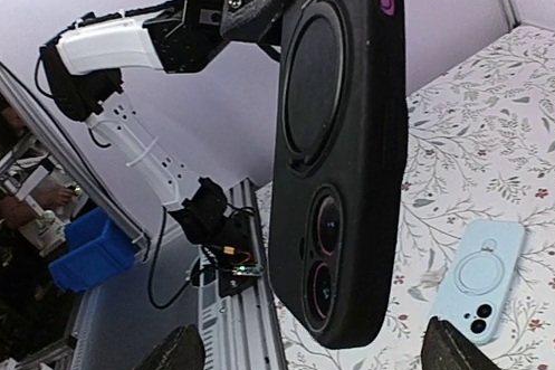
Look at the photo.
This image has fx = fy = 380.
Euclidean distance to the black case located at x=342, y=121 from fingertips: 6.0 centimetres
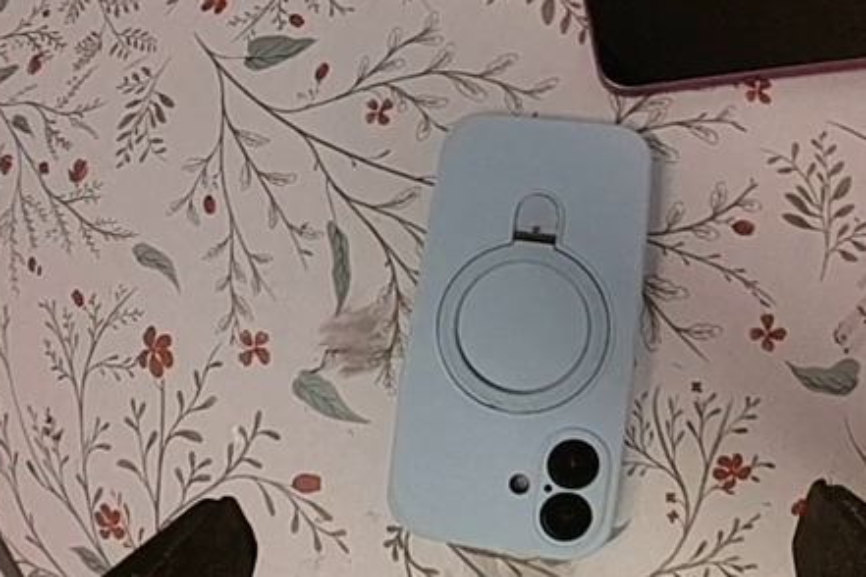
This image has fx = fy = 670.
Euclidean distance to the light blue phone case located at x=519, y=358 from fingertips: 12.0 centimetres
